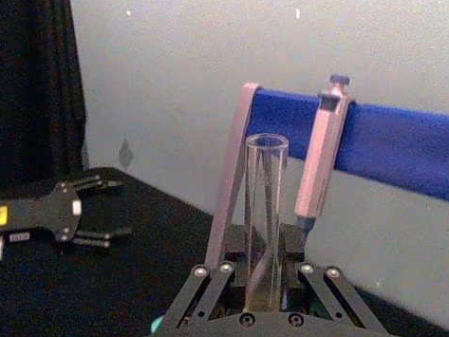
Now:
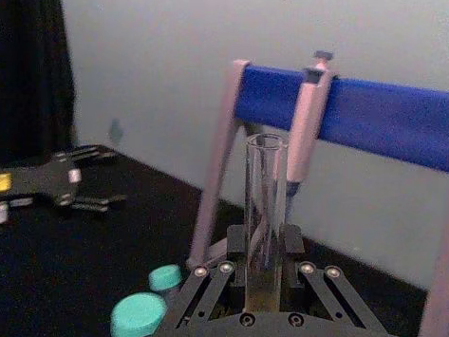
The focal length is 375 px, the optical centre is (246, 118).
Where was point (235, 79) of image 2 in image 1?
[246, 103]
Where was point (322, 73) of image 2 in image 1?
[338, 99]
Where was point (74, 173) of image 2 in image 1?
[76, 204]
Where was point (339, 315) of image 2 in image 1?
on the gripper
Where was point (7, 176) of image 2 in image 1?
[5, 208]
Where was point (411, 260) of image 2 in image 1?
[441, 301]
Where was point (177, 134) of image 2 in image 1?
[187, 158]
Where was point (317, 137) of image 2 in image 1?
[334, 167]
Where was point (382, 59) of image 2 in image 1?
[402, 81]
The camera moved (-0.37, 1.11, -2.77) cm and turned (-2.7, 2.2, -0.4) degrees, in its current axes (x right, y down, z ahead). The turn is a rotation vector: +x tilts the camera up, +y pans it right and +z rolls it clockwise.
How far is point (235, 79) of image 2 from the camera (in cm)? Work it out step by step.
In image 1: (246, 103)
Lens distortion: small
Without the rotation = (246, 103) rotated by (2.7, -2.2, 0.4) degrees = (232, 85)
Shift in y = 85 - 79 = 6 px, too small to triangulate
Estimated depth ≈ 46.0 cm
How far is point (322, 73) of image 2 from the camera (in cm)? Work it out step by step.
In image 1: (338, 99)
Lens distortion: small
Without the rotation = (338, 99) rotated by (2.7, -2.2, 0.4) degrees = (323, 82)
Shift in y = 82 - 73 = 9 px, too small to triangulate
Estimated depth ≈ 36.3 cm
